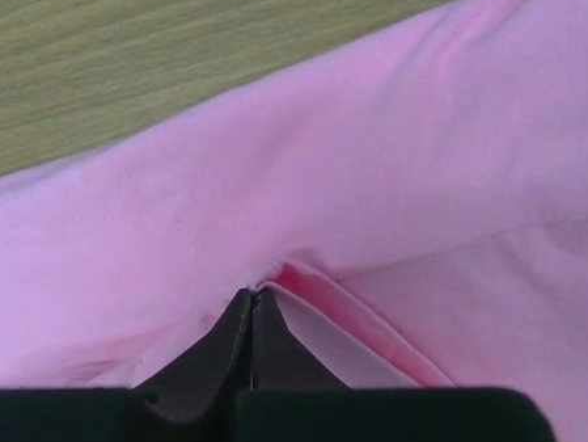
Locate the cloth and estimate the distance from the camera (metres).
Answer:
[402, 177], 0.151 metres

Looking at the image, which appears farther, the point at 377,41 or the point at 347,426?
the point at 377,41

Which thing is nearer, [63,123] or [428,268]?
[428,268]

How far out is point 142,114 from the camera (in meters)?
0.190

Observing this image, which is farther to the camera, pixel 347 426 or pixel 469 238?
pixel 469 238

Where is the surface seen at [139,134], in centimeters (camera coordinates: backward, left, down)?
(-18.3, 5.6, -3.1)

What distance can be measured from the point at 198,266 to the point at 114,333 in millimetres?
49

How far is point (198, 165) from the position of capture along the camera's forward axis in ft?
0.580

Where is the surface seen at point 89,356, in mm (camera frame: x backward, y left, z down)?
(-205, 84, 55)

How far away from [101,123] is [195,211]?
0.175ft

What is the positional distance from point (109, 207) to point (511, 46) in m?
0.143

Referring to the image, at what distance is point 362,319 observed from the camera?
16.9 centimetres

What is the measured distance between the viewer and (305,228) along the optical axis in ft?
0.547

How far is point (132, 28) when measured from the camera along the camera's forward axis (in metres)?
0.187

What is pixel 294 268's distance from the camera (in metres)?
0.171

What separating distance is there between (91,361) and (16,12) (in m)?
0.142

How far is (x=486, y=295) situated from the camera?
6.23 inches

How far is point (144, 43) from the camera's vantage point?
7.33 inches
